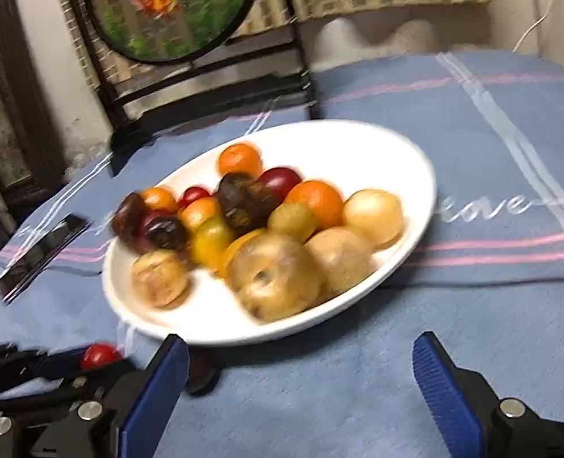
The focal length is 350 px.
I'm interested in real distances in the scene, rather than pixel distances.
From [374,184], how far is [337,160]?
5.6cm

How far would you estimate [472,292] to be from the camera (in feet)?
0.561

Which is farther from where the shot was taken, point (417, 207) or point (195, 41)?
point (195, 41)

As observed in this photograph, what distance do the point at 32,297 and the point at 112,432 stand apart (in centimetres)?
33.8

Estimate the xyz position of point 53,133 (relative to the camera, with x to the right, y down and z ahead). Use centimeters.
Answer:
(-109.4, -46.5, 137.6)

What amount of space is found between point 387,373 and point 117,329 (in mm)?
189

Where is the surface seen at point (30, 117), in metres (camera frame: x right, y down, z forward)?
(-1.137, -0.512, 1.222)

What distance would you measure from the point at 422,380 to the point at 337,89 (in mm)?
494

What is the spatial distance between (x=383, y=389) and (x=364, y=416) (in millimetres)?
16

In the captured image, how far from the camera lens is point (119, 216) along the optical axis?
10.01 inches

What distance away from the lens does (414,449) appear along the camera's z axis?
0.119 m

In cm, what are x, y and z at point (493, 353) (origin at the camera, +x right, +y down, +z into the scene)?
(10.1, 6.0, 13.9)

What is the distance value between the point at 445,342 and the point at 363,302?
0.053 metres

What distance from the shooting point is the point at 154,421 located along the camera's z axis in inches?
3.12

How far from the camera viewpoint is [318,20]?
966mm

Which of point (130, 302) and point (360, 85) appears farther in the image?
point (360, 85)

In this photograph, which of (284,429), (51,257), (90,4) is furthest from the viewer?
(90,4)

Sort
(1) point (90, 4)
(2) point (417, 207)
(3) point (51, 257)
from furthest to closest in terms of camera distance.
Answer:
(1) point (90, 4) → (3) point (51, 257) → (2) point (417, 207)

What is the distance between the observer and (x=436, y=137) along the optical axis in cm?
31.1

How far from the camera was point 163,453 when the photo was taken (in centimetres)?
14.8

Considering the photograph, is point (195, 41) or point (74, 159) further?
point (74, 159)

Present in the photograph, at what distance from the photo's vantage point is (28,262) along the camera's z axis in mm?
363

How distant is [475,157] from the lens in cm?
26.7
